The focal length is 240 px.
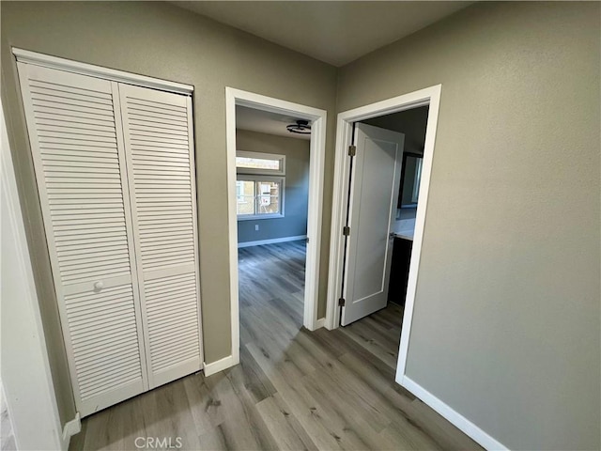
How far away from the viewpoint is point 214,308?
1.79 meters

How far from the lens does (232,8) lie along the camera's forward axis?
4.48 feet

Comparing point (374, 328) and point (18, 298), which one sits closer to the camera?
point (18, 298)

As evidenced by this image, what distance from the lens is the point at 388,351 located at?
2.17 meters

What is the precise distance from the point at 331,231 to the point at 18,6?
85.9 inches

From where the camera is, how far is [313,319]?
242 centimetres

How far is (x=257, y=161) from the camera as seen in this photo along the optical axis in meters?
5.25

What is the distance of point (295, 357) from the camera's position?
2084 mm

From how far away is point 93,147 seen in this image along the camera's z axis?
1.27 metres

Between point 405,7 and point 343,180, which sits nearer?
point 405,7

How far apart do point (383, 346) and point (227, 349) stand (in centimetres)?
138

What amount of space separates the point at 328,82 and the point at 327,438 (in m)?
2.50

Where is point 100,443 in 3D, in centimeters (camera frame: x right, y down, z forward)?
(-112, 121, 136)

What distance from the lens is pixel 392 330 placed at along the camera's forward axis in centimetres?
248

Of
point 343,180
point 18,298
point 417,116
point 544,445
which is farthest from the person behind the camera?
point 417,116

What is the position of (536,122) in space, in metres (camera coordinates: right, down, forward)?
(1.09, -0.47, 1.13)

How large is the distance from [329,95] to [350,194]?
0.85 metres

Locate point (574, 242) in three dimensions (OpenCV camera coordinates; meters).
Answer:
(1.19, 0.08, 1.06)

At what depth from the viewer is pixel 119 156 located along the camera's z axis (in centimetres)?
134

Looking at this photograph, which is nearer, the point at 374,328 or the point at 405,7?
the point at 405,7

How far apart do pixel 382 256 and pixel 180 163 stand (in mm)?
2110

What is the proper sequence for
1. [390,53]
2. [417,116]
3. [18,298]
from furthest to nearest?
[417,116], [390,53], [18,298]

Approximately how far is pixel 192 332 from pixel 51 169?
1.27 metres
